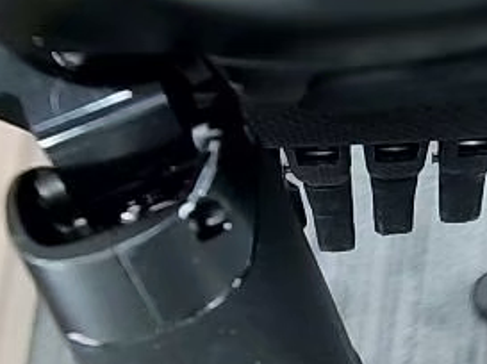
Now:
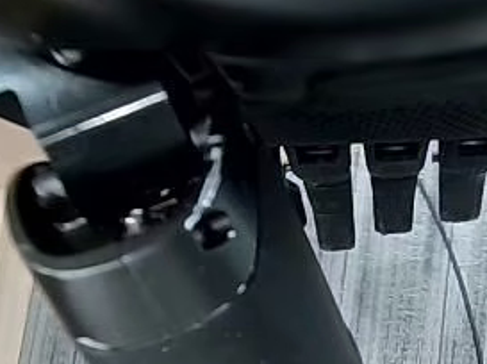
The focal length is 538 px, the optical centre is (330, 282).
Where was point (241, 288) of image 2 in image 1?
on the gripper
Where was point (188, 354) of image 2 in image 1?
on the gripper
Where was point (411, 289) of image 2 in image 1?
hidden
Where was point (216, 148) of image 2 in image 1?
on the gripper
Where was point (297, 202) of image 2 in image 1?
on the gripper
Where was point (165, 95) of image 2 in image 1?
on the gripper
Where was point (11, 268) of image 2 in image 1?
hidden
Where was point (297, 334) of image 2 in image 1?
on the gripper
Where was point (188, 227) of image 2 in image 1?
moved
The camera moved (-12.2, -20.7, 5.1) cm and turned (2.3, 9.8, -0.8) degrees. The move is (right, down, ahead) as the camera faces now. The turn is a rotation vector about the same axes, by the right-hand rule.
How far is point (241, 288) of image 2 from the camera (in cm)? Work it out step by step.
In image 1: it moves with the camera, so can't triangulate
Depth ≈ 7.0 cm
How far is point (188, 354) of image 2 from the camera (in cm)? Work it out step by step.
In image 1: it moves with the camera, so can't triangulate
Depth ≈ 7.2 cm
